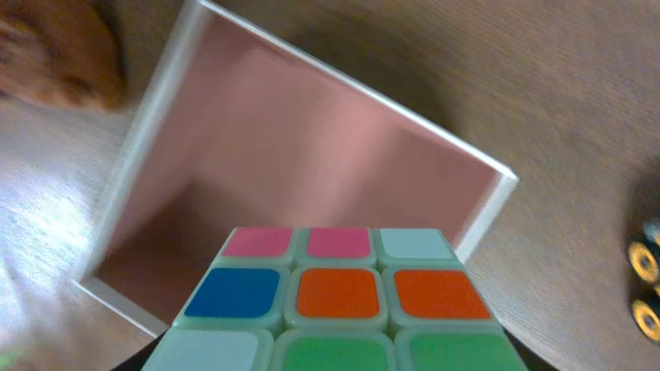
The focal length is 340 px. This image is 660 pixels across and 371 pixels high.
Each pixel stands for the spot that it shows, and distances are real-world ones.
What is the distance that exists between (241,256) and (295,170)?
18.9 centimetres

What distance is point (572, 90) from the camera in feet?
0.784

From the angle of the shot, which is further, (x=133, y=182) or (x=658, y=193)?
(x=658, y=193)

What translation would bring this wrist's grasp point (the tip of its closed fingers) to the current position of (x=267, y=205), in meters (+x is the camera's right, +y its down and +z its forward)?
(-0.050, -0.017, 0.187)

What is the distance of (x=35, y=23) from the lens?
0.715 feet

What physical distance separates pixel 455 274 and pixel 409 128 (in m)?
0.190

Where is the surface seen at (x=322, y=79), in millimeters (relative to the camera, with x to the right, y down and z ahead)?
(-4, -82, 263)

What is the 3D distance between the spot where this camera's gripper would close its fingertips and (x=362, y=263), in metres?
0.020

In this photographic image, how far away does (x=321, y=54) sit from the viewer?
0.861 ft

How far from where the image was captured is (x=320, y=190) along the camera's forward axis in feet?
0.898

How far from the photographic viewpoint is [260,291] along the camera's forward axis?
0.251 ft

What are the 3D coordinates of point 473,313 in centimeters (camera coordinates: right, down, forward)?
(3.1, 2.7, 7.0)

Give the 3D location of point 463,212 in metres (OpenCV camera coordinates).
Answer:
(0.106, 0.022, 0.259)

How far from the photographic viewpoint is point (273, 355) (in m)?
0.062

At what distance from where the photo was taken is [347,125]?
26.5 cm

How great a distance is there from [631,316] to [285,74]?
0.323 metres

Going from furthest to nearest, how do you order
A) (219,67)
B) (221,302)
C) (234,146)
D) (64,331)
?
(64,331), (234,146), (219,67), (221,302)

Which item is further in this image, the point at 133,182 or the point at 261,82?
the point at 261,82

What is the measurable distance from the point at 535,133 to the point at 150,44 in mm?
318

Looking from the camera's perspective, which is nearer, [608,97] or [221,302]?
[221,302]

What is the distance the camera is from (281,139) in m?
0.274

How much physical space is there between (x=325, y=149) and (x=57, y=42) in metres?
0.202

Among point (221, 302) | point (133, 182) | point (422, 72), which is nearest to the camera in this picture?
point (221, 302)

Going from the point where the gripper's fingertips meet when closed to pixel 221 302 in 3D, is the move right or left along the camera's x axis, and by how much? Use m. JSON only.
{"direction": "left", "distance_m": 0.023}

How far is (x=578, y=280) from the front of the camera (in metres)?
0.252

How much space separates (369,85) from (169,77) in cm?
14.2

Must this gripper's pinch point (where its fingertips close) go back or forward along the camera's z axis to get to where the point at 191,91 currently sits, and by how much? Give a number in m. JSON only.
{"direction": "forward", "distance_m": 0.116}
